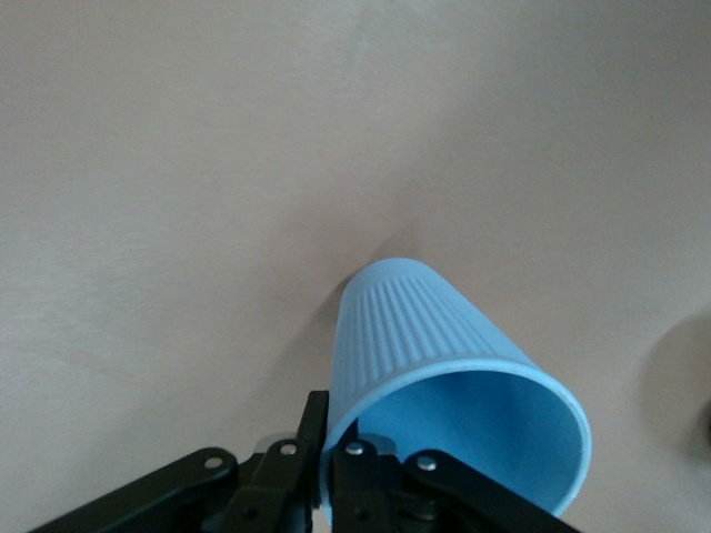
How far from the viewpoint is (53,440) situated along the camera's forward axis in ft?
0.760

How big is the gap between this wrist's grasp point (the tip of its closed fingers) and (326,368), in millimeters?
81

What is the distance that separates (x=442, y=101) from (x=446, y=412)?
15.2 cm

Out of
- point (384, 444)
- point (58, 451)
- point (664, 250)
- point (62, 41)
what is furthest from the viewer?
point (664, 250)

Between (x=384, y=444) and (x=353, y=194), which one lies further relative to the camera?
(x=353, y=194)

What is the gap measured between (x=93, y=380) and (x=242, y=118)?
15.8 cm

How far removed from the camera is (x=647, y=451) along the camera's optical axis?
0.295 metres

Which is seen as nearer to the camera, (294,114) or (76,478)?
(294,114)

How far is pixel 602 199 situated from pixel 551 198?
0.104 ft

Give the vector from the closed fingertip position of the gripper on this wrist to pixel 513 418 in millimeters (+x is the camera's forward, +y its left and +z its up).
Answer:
(0, -70, 6)

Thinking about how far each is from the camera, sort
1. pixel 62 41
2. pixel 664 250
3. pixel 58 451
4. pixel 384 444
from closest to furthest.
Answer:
pixel 384 444 → pixel 62 41 → pixel 58 451 → pixel 664 250

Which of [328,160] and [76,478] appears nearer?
[328,160]

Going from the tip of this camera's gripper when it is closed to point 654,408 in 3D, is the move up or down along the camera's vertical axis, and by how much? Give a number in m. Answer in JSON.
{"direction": "down", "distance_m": 0.030}

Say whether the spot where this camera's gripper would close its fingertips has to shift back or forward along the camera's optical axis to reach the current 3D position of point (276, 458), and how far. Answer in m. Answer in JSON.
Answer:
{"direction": "back", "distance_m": 0.050}

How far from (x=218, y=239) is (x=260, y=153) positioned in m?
0.048

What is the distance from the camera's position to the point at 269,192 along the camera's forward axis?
8.50 inches

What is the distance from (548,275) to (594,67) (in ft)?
0.374

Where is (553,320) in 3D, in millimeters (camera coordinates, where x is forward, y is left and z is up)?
(258, -117, -30)

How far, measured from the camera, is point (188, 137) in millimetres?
204

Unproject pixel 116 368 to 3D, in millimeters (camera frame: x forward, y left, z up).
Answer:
(227, 129, -51)

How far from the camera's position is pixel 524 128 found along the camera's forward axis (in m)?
0.227

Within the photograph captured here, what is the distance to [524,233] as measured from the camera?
0.242 m

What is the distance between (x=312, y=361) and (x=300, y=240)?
6.9cm

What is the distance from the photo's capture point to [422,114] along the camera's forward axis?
217 mm

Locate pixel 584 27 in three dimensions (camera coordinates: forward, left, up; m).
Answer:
(0.218, -0.116, 0.125)

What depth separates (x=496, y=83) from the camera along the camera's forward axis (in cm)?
21.9

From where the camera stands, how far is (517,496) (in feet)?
0.321
